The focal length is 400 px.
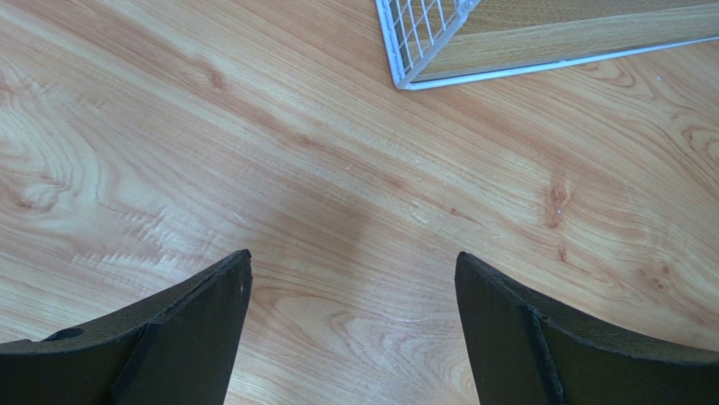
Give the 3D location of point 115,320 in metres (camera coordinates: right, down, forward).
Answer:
(-0.050, 0.024, 0.079)

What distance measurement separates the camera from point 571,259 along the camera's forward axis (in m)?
0.245

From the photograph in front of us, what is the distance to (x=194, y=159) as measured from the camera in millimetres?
203

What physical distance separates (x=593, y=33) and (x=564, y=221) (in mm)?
116

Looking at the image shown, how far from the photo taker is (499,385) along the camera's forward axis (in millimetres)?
105

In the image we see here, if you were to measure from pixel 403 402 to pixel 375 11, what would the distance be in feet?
0.724

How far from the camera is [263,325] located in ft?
0.670

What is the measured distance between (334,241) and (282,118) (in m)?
0.071

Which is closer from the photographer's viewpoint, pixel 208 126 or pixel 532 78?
pixel 208 126

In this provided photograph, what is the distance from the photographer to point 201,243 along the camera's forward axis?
0.201 meters

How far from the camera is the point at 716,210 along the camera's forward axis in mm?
271

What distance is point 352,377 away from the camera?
0.695 feet

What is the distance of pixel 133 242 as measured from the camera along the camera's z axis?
19.4cm

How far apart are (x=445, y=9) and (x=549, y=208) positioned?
133 millimetres

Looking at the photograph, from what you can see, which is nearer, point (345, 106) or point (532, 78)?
point (345, 106)

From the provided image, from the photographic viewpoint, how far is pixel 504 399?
0.337 ft

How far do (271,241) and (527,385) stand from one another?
5.79 inches

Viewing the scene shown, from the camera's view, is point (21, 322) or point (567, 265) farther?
point (567, 265)

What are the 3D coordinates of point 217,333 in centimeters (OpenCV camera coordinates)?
(-3.9, 3.5, 10.6)

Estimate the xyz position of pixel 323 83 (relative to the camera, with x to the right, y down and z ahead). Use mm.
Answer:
(-20, -65, 220)
